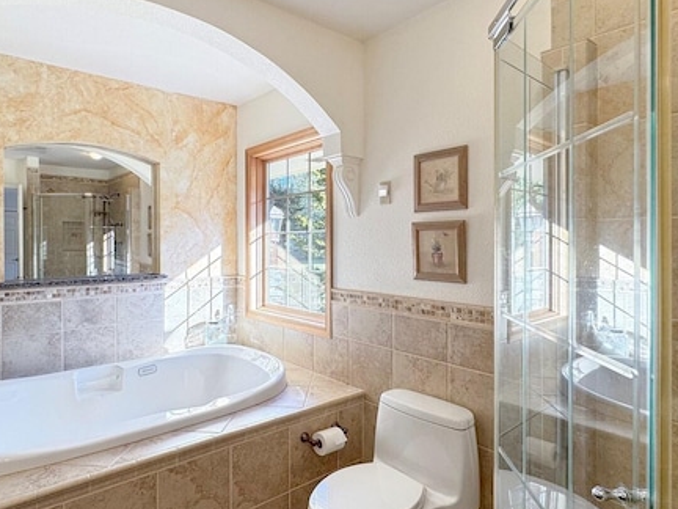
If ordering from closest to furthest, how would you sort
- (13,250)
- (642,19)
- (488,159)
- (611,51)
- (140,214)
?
(642,19)
(611,51)
(488,159)
(13,250)
(140,214)

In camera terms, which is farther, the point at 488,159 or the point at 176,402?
the point at 176,402

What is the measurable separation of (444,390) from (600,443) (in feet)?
3.16

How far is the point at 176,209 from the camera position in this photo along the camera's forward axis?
118 inches

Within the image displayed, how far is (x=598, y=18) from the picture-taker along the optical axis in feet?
3.15

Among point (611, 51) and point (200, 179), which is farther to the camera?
point (200, 179)

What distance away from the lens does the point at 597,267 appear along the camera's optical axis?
990 millimetres

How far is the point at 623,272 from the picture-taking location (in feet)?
2.89

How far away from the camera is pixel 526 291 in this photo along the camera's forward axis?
1.31 metres

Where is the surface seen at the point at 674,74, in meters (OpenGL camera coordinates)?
(0.87, 0.47, -1.08)

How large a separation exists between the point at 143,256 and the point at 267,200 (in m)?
0.99

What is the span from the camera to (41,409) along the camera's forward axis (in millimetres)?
2282

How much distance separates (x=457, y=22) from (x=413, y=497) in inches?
80.3

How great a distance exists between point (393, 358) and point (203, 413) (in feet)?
3.15

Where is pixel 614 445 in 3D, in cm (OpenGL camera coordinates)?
(61, -42, -94)

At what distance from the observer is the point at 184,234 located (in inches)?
120

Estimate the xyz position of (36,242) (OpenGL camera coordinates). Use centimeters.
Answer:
(-187, 8, -250)

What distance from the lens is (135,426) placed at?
68.7 inches

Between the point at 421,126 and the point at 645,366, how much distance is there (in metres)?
1.53

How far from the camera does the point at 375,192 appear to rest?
228cm

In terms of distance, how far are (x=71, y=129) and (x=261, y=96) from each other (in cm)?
127

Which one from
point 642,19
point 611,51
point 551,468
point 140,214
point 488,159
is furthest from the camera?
point 140,214

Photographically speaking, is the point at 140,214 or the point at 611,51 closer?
the point at 611,51
